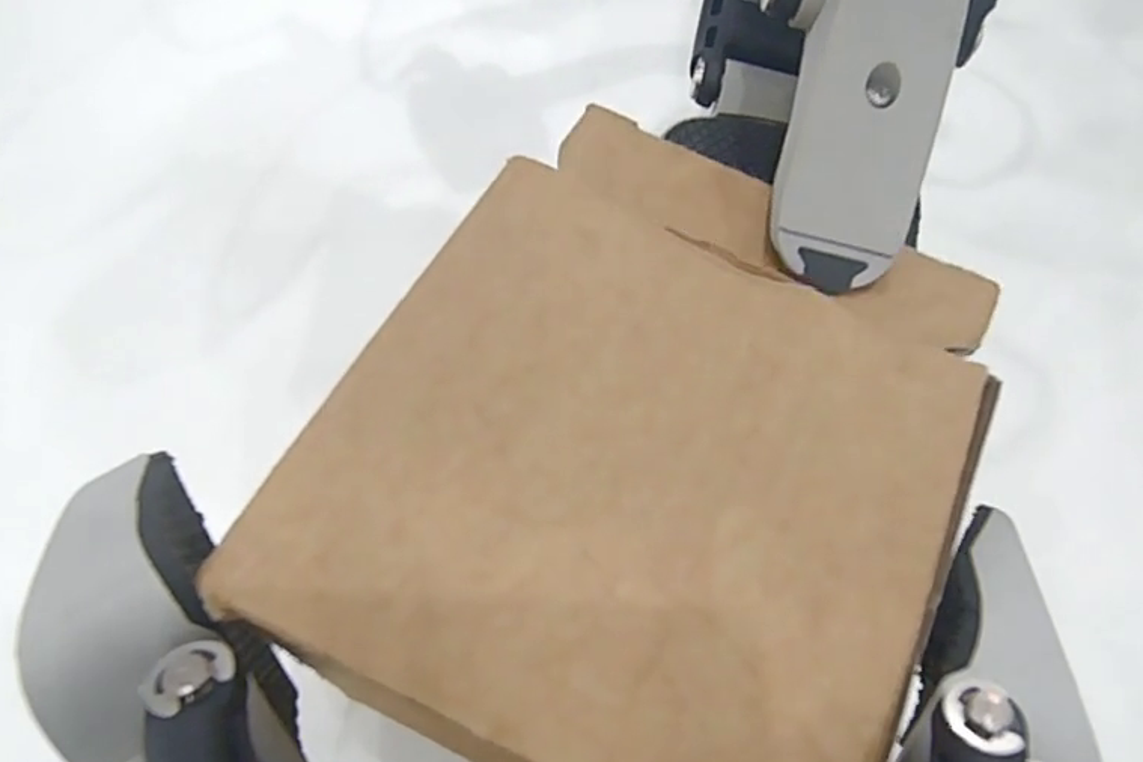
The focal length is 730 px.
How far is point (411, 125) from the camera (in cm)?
22.3
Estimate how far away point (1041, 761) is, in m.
0.082
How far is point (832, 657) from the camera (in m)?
0.085
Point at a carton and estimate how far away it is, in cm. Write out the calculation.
Position in the image: (597, 517)
Opposite edges: (354, 361), (928, 617)
Size in the image = sqrt((928 - 354)^2 + (617 - 361)^2) = 628 px
True size: about 8.0 cm
Depth = focal length * true size / size in the image = 730 * 8.0 / 628 = 9.3 cm
